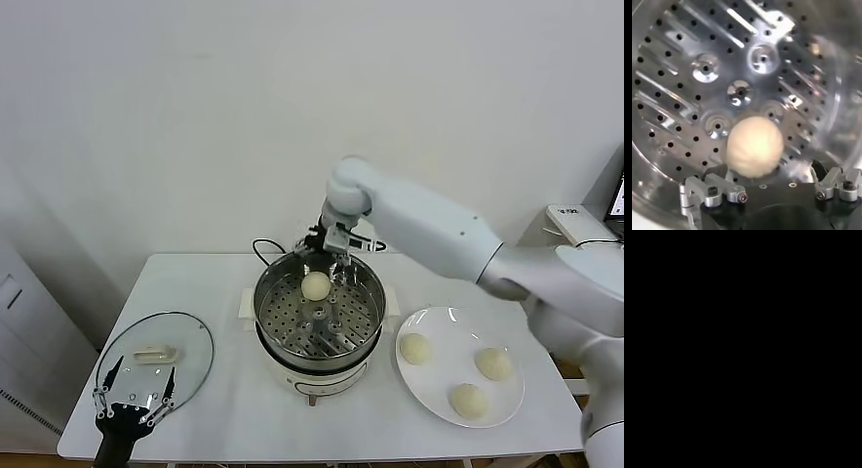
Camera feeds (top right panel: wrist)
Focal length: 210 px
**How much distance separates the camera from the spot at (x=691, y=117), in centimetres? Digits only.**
26.0

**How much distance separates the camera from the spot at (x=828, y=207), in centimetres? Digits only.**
13.5

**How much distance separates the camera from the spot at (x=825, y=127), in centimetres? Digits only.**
27.4

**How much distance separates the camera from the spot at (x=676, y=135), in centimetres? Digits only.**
25.9

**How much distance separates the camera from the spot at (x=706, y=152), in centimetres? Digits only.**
26.3

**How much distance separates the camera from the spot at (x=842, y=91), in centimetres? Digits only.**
27.1

